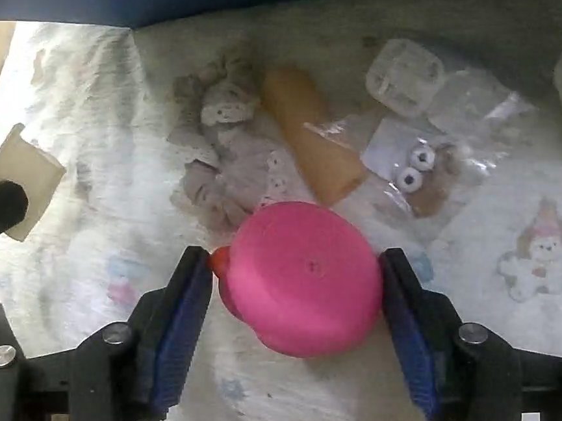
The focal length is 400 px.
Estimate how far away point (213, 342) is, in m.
0.147
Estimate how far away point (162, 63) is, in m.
0.180
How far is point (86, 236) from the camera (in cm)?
18.9
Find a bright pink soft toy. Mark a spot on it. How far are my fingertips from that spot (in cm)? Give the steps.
Where the fingertips would meet: at (299, 267), depth: about 12.9 cm
Bright pink soft toy: at (300, 273), depth: about 10.0 cm
Ahead = object depth - fingertip depth = 10.0 - 12.9 = -2.9 cm
Right of the fingertips: about 0.0 cm
Down from the fingertips: about -0.6 cm
Total distance = sqrt(ahead^2 + right^2 + down^2) = sqrt((-2.9)^2 + 0.0^2 + (-0.6)^2) = 3.0 cm
